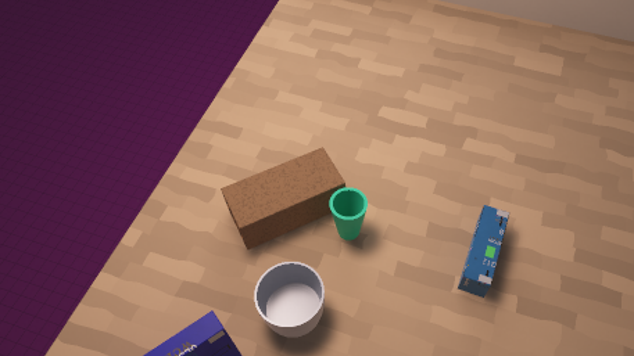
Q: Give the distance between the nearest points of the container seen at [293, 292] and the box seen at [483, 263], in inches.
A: 6.7
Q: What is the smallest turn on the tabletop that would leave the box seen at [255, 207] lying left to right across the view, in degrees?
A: 26
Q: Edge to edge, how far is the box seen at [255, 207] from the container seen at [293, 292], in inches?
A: 2.6
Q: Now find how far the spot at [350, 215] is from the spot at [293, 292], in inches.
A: 5.1
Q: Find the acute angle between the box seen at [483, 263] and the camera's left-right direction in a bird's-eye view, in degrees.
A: 67
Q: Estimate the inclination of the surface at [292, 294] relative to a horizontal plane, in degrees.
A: 0
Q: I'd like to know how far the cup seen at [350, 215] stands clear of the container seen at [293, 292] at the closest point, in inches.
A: 2.7
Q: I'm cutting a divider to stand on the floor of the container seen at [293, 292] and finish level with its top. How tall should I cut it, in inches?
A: 1.9
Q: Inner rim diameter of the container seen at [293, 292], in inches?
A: 3.0
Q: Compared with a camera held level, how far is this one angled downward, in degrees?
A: 55
